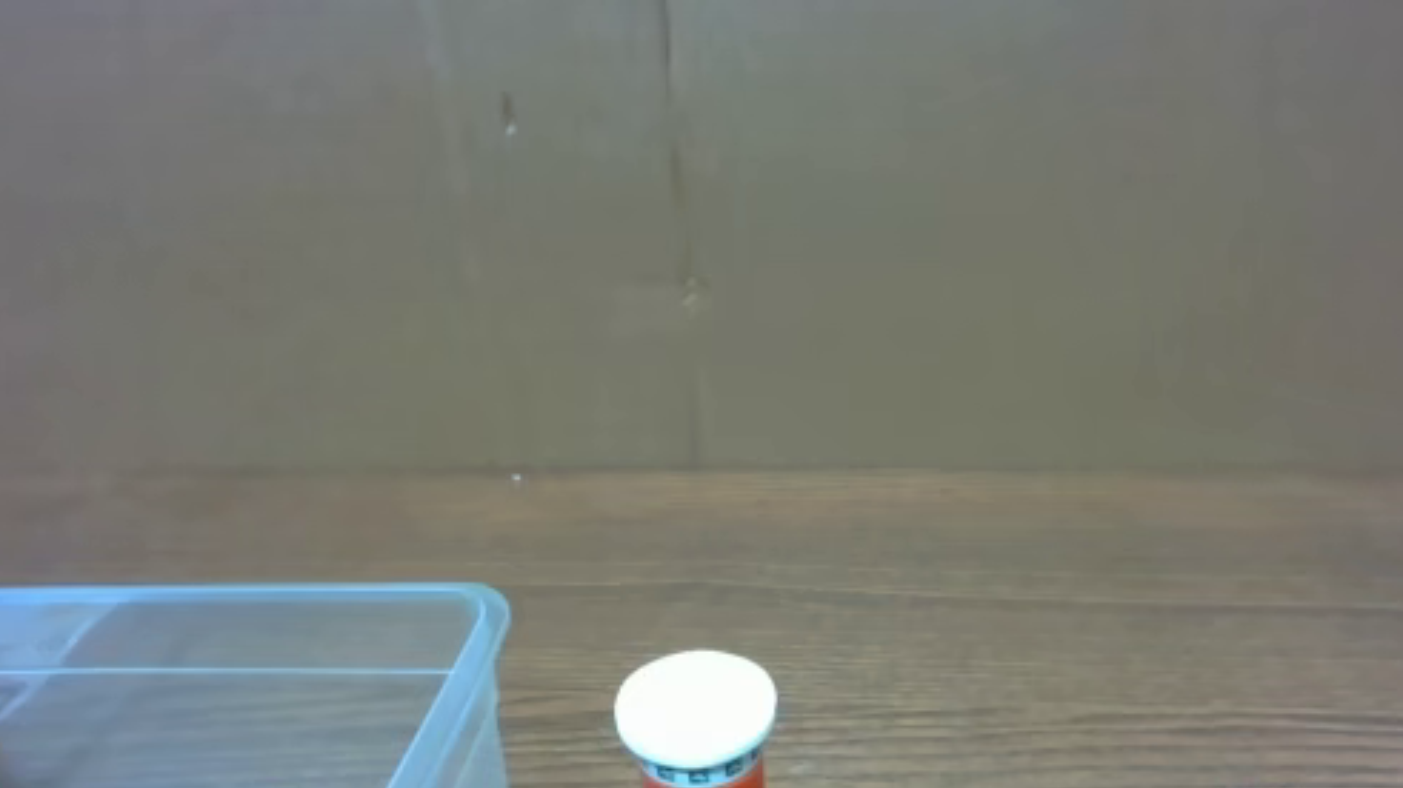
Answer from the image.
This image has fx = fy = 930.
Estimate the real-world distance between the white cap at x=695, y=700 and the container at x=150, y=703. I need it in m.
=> 0.270
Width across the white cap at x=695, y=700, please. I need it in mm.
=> 33
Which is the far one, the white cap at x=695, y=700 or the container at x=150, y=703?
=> container
